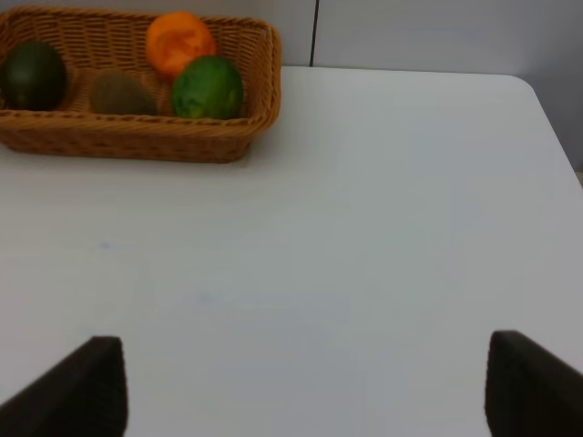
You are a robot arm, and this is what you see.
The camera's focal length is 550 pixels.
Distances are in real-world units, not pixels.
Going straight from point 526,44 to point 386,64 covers 6.2 inches.
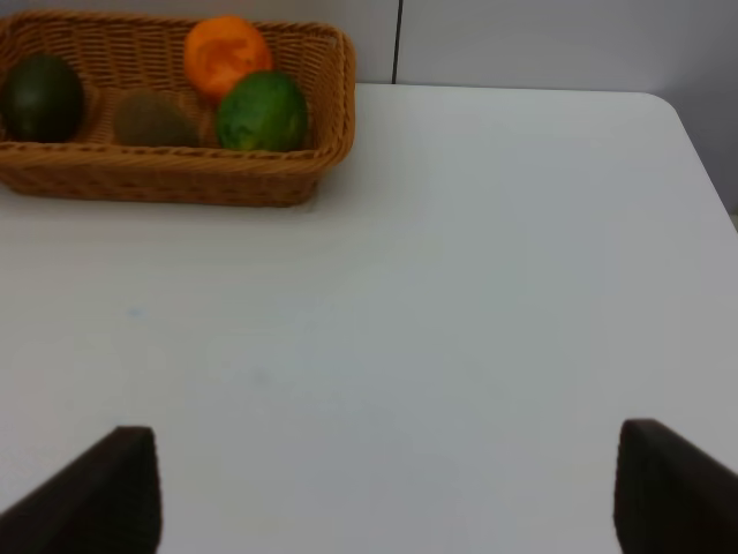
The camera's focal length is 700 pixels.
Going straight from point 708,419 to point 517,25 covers 14.7 inches.
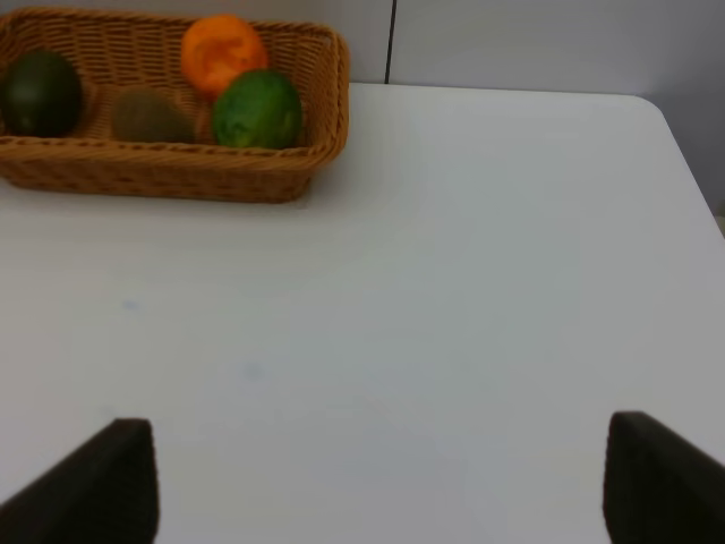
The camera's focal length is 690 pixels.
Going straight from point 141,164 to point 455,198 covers 9.6 inches.
